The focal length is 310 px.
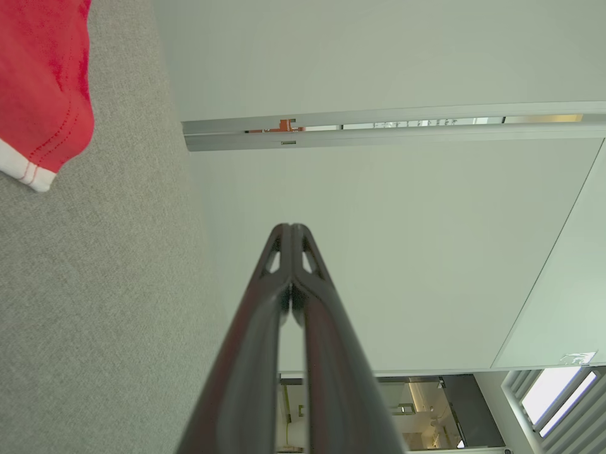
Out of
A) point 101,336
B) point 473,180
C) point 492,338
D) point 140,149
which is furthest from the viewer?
point 492,338

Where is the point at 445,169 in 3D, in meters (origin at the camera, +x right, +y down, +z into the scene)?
(0.346, -0.142, 0.768)

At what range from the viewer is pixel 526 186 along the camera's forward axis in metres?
0.803

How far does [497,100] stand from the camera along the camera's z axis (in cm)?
67.8

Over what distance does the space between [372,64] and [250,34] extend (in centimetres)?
25.7

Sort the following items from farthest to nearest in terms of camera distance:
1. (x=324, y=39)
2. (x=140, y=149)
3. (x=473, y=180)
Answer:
(x=473, y=180), (x=324, y=39), (x=140, y=149)

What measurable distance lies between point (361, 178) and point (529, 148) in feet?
1.306

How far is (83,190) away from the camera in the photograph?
0.624ft

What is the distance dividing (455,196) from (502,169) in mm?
121

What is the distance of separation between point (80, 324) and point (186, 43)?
610 millimetres

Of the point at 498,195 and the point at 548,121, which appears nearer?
the point at 548,121

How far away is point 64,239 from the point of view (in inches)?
6.88

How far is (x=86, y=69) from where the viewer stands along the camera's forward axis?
18.1 cm

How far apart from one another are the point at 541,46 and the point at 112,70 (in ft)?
2.552

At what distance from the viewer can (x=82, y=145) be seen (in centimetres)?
16.0

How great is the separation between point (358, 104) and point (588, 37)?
0.465 meters

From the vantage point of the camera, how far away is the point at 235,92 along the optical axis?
654 mm

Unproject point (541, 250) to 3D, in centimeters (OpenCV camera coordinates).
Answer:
(68.7, 6.6, 91.7)

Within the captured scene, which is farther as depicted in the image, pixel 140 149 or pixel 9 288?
pixel 140 149

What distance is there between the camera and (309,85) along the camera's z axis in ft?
2.136

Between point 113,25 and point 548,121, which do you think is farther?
point 548,121

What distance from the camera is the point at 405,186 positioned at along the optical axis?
79.1 centimetres

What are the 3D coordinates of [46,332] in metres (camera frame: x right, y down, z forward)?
(-0.146, 0.061, 0.162)
